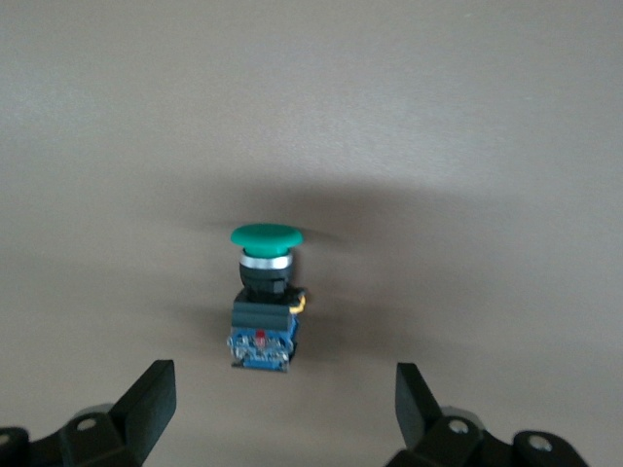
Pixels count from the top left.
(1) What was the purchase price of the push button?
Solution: The purchase price cannot be determined from the photo.
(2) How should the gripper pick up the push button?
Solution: The gripper should close gently around the sides of its body and avoid pressing the cap.
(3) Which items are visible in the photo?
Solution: The photo shows a green-capped push button with a blue lower section, a plain pale surface and two black gripper fingers.
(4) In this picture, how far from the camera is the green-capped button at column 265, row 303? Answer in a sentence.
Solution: Its depth is about 20.3 cm.
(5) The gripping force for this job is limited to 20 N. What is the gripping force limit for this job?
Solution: The gripping force limit is 20 N.
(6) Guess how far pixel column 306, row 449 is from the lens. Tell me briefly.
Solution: Depth: 24.7 cm.
